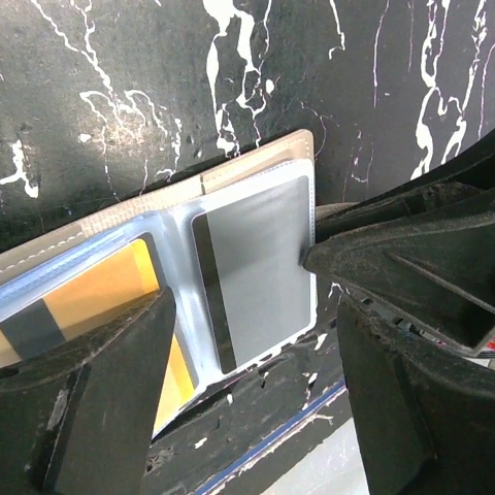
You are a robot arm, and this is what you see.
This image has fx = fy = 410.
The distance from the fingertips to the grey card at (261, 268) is 2.5 cm.
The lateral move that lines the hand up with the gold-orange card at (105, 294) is 4.7 cm left.
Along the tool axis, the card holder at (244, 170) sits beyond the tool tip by 4.1 cm.
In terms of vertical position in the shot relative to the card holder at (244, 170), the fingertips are further down.
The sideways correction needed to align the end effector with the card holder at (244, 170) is 0.3 cm left.
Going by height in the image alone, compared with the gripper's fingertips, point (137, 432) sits lower.
